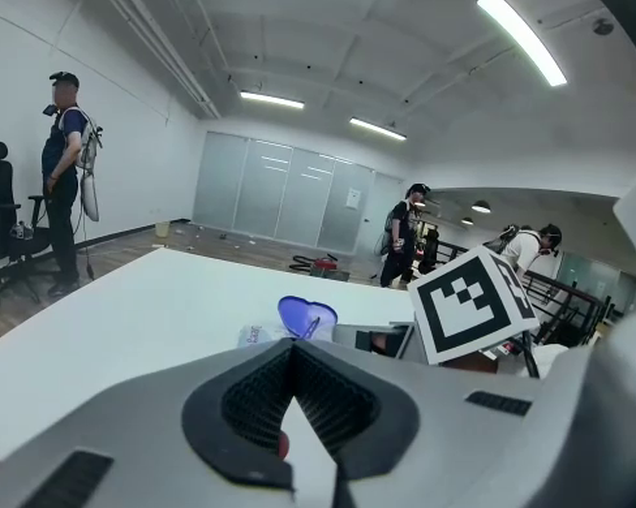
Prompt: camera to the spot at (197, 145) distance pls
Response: Around 372.7 centimetres.

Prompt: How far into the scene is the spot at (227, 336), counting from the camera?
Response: Around 26.7 centimetres.

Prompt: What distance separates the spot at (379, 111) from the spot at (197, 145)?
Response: Around 432.4 centimetres.

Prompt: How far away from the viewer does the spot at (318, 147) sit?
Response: Around 437.8 centimetres.

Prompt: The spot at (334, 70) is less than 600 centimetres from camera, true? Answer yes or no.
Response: Yes.

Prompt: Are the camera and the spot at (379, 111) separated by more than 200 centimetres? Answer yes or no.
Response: Yes.

